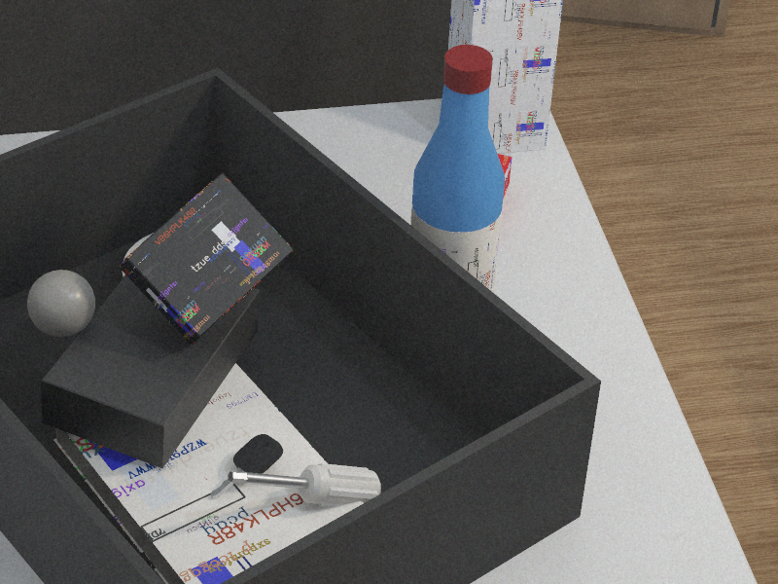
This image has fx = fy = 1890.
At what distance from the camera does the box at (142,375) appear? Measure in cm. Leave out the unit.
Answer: 118.6
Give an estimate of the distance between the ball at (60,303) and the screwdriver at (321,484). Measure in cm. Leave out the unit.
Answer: 20.1
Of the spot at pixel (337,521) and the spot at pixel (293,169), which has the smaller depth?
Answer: spot at pixel (337,521)
